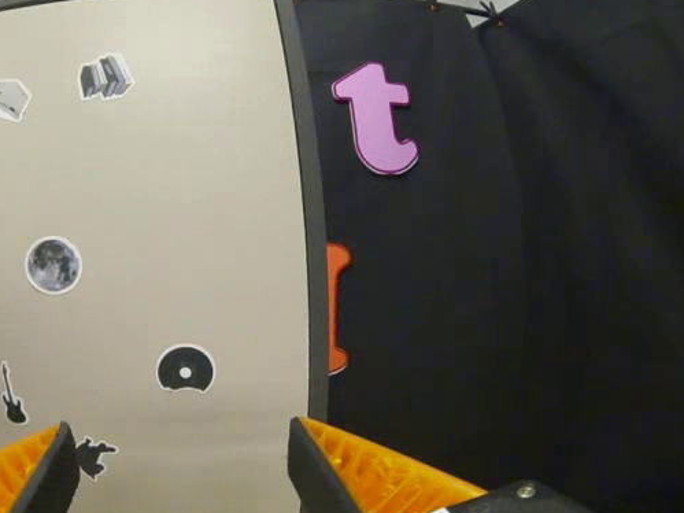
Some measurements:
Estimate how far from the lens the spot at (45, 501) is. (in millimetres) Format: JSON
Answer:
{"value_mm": 92}
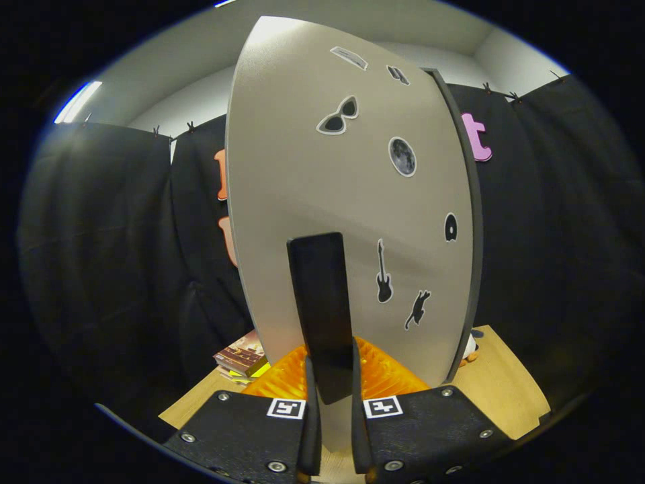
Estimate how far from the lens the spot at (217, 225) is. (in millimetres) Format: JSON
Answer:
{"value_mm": 809}
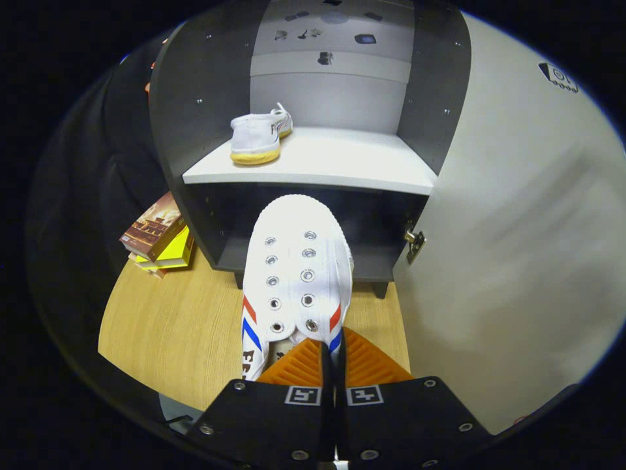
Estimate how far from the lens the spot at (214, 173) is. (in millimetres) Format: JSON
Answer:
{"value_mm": 236}
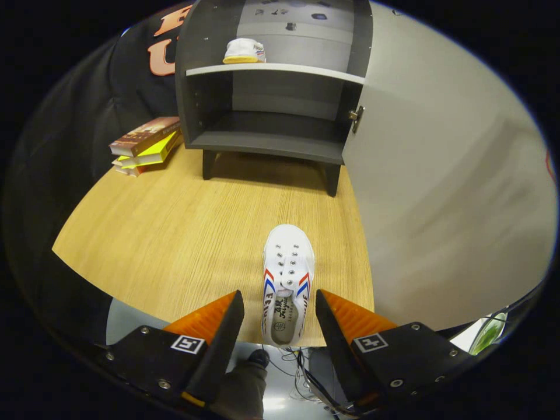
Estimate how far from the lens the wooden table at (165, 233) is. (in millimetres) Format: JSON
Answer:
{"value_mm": 340}
